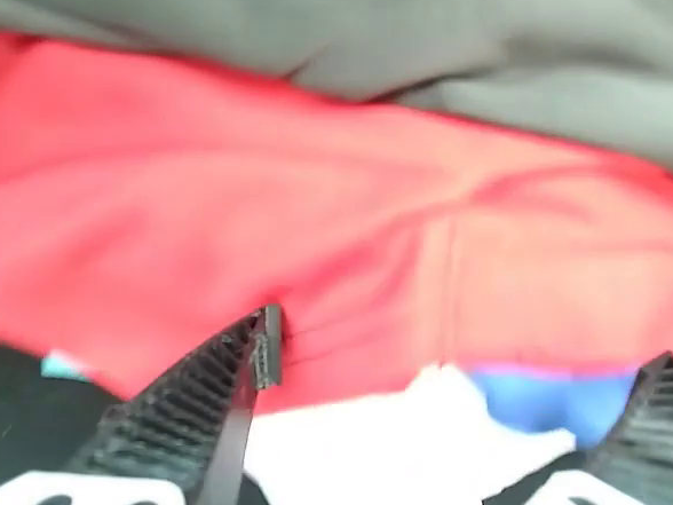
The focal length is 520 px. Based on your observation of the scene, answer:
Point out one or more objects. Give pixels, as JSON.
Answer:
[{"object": "teal scrap", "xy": [64, 367]}, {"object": "red shirt", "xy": [309, 212]}, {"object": "white shirt", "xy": [402, 452]}, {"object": "grey shirt", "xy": [480, 40]}]

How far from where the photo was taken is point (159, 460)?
83 millimetres

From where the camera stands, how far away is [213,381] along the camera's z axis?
0.339 ft

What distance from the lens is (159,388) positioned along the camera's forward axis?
3.79 inches

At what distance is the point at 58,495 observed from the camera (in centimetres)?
7.2

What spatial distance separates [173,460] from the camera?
84 millimetres
